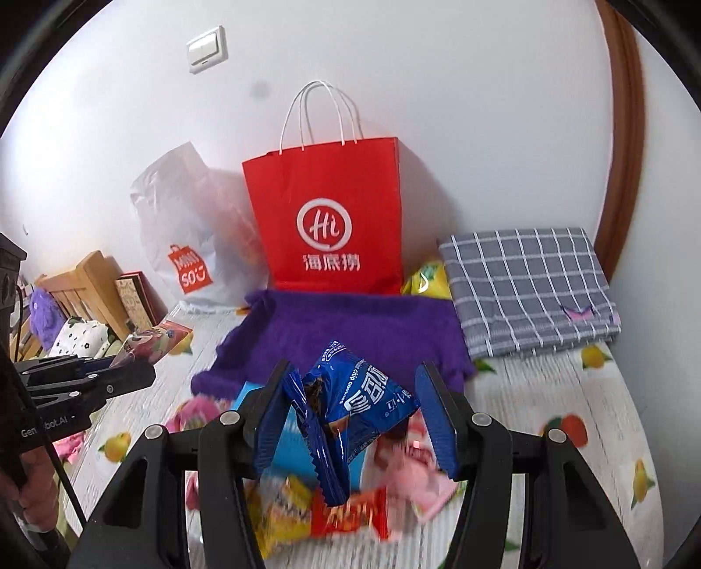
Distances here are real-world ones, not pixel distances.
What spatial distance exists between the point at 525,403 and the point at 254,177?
0.492 meters

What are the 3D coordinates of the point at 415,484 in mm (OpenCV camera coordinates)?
(57, 178, 209)

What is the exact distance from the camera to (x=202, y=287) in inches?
17.61

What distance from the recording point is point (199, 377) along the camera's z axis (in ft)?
1.059

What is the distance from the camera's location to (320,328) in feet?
1.422

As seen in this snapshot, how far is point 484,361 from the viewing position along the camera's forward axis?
0.343m

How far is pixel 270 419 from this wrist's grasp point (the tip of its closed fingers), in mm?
61

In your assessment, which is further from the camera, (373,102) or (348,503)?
(373,102)

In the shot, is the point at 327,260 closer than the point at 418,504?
No

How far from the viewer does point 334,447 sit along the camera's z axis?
8.5cm

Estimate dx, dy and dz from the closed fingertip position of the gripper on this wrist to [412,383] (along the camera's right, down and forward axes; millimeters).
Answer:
(71, 73, 200)

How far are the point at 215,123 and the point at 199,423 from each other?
50.4 cm

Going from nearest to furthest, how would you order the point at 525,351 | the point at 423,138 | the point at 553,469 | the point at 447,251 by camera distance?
the point at 553,469
the point at 525,351
the point at 423,138
the point at 447,251

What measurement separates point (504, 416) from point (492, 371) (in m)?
0.073

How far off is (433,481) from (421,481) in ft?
0.038

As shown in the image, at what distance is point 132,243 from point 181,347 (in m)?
0.475

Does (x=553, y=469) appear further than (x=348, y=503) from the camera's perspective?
No

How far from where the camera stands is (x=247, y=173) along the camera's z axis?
0.352 metres

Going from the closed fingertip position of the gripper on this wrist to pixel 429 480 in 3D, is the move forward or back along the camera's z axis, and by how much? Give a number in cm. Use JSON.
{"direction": "forward", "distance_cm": 8.1}

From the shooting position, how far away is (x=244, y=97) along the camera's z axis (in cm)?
35.4

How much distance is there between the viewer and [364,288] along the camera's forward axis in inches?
17.63

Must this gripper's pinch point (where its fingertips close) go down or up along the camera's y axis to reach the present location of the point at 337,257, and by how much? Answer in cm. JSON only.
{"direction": "up", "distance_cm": 10.0}

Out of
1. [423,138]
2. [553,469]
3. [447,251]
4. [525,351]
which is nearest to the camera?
[553,469]

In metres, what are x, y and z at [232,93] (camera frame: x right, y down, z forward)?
(-0.225, -0.371, 0.348)

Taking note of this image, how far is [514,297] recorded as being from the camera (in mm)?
385

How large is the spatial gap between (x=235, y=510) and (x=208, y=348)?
44.8 centimetres

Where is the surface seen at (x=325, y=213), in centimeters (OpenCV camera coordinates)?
(-4.5, -12.2, 37.8)
